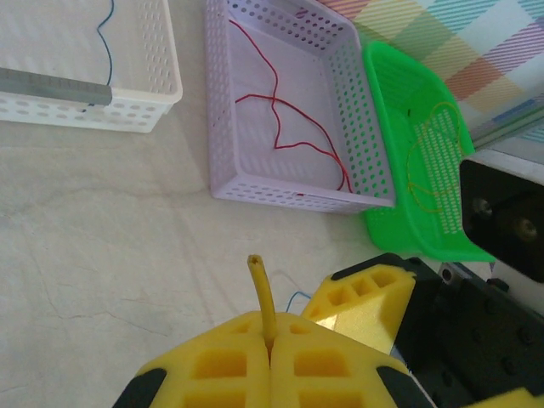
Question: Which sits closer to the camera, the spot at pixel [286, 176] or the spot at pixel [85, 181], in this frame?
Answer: spot at pixel [85, 181]

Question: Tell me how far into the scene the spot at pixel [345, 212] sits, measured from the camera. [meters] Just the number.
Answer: 0.488

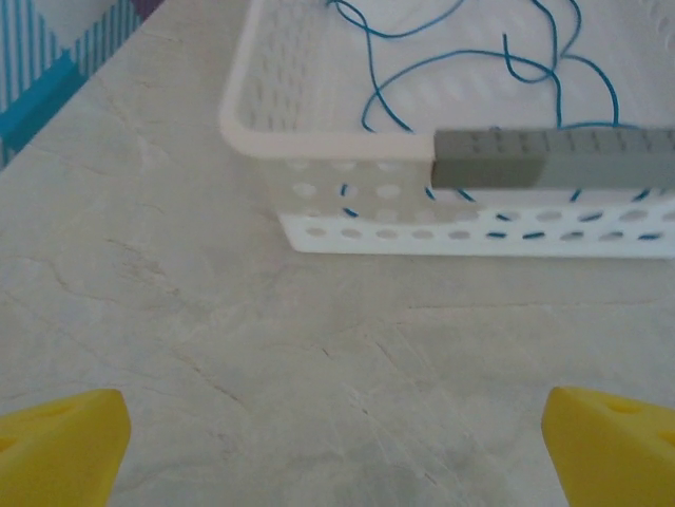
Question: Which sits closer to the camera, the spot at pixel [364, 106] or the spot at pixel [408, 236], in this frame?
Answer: spot at pixel [408, 236]

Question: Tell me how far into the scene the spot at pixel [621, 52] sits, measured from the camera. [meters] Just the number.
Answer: 0.239

